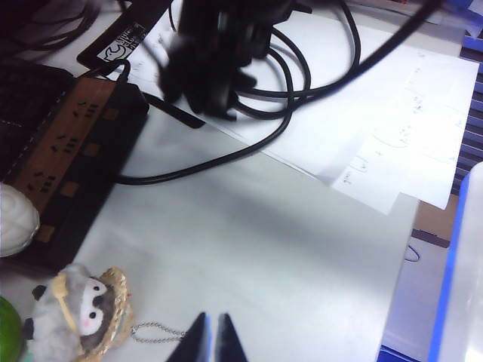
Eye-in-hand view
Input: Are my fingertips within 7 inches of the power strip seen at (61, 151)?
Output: No
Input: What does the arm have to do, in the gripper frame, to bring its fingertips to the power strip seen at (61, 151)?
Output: Left: 6.6 inches / down: 2.0 inches / forward: 9.0 inches
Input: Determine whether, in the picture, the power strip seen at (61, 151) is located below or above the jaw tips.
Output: Above
